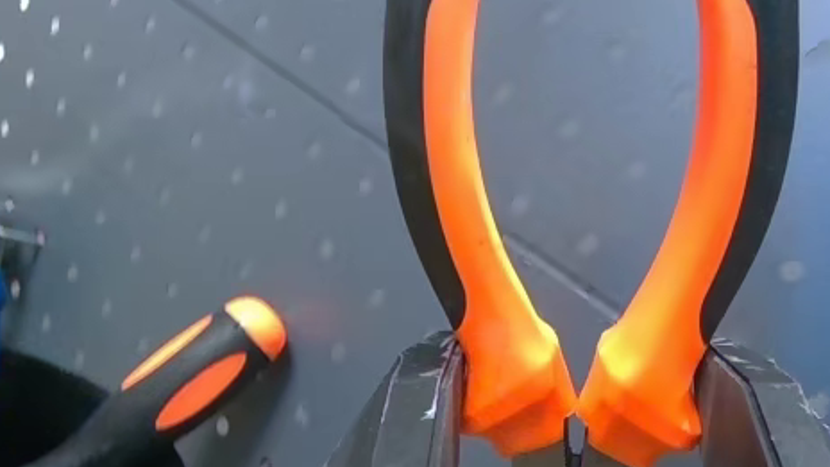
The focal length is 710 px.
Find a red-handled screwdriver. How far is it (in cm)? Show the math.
Pixel: (192, 376)
Edge pixels: (122, 385), (170, 443)
Size in pixels = √((170 − 122)² + (443 − 385)²) = 75 px
Physical size ≈ 2.1 cm
Distance = focal length × physical size / size in pixels = 710 × 2.1 / 75 = 19.9 cm
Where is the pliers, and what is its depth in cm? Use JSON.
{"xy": [635, 408], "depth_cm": 10.6}
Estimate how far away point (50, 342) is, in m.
0.280
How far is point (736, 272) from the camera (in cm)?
9.8
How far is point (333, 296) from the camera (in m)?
0.228
